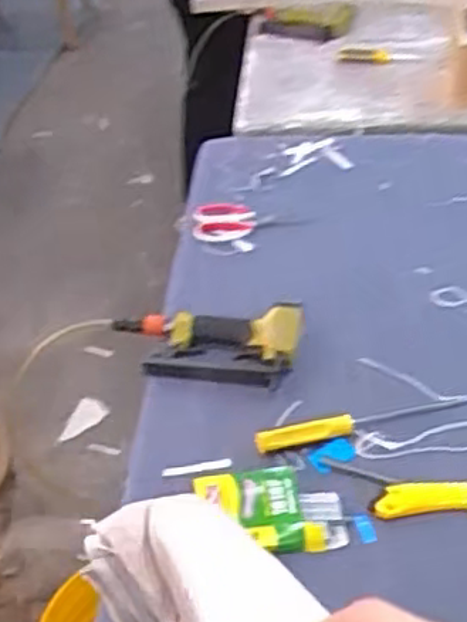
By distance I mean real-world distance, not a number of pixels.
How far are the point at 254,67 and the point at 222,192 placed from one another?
461mm

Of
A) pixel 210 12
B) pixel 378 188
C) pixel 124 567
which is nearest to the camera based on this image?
pixel 124 567

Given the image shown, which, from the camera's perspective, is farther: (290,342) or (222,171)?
(222,171)

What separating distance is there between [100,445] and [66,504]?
23.0 centimetres

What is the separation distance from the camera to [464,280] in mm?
1211

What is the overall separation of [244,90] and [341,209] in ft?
1.599

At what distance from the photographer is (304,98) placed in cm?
182.4

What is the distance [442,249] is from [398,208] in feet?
0.464

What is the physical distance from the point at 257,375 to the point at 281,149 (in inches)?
25.22

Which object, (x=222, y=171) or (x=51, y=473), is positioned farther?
(x=51, y=473)

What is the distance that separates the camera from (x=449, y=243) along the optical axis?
1.283m

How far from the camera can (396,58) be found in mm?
1876

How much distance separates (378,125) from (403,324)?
62.9cm

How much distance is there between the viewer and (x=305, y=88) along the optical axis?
185.7 centimetres

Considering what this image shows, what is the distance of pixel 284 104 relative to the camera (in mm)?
1810

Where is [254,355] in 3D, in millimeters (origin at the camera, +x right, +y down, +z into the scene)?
(27, 58, 1070)

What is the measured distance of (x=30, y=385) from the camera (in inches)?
80.88

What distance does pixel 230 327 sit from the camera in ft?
3.669

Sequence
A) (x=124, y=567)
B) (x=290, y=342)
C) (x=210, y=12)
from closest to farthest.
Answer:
1. (x=124, y=567)
2. (x=290, y=342)
3. (x=210, y=12)

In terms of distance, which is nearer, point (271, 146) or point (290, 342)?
point (290, 342)

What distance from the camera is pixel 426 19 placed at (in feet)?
6.330

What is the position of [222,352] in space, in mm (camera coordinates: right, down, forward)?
(-15, 55, 1084)

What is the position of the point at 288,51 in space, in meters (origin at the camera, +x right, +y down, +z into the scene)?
(0.123, -0.579, 1.894)
